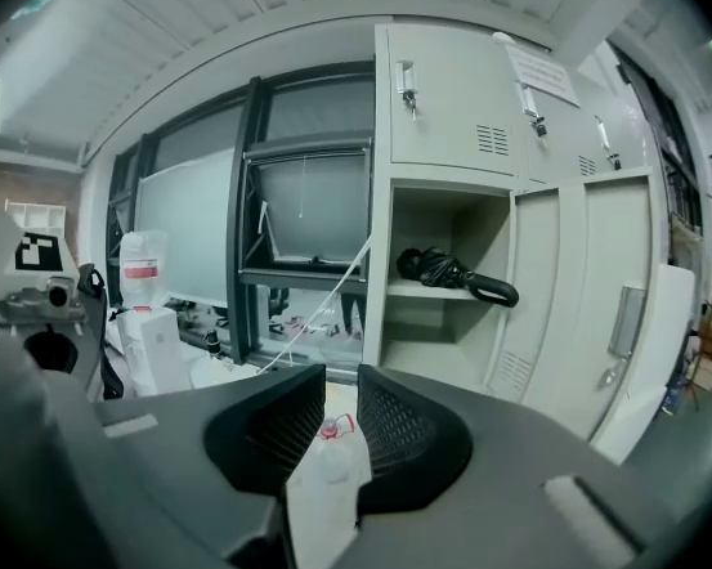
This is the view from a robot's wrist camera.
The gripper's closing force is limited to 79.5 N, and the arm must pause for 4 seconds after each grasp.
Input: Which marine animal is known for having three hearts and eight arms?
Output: The octopus
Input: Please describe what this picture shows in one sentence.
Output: A wide-angle view over a gripper's dark jaws shows an indoor room with pale metal lockers, one of them open with a folded black umbrella on its shelf, beside dark-framed windows and a white water dispenser.
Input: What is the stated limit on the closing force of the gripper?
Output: 79.5 N
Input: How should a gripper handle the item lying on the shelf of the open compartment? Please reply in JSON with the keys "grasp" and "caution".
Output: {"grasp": "Close the jaws gently around the handle that projects over the shelf edge, then draw the item straight out.", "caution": "Avoid catching the loose fabric or striking the open door."}
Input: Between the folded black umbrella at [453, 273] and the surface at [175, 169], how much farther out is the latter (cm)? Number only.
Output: 83.1
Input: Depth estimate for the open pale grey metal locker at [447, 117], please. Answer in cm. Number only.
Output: 28.6
